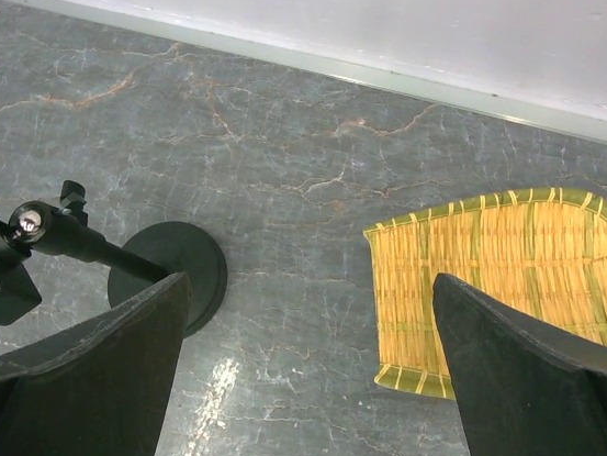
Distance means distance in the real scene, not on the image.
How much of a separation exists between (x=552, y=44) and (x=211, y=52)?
0.35 m

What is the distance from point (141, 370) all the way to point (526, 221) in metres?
0.33

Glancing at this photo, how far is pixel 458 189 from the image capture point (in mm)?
390

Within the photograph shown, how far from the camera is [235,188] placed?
0.43m

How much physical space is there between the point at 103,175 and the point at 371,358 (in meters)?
0.33

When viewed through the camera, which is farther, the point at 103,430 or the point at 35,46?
the point at 35,46

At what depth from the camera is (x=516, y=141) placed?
15.62 inches

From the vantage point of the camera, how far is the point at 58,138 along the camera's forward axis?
19.15 inches

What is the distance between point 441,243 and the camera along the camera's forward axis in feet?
1.17

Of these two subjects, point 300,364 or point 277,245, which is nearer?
point 300,364

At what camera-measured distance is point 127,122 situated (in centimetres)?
47.7

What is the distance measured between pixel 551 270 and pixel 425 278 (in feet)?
0.34

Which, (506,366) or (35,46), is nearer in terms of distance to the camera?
(506,366)

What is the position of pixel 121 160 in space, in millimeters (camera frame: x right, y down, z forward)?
(-194, -72, 462)

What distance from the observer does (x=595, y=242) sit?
33.4 centimetres

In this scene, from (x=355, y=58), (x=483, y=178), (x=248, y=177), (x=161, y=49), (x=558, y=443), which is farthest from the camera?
(x=161, y=49)

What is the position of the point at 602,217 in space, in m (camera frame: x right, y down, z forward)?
(0.237, -0.009, 0.330)

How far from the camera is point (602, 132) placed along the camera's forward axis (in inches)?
15.28

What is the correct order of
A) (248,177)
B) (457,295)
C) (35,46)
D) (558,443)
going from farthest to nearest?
(35,46) > (248,177) > (457,295) > (558,443)

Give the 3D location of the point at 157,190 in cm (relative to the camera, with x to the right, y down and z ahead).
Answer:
(-14.9, -3.8, 44.3)

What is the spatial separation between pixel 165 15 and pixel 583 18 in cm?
44.4

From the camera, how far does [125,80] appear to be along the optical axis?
49.8 cm

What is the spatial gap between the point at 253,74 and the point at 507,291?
1.111ft
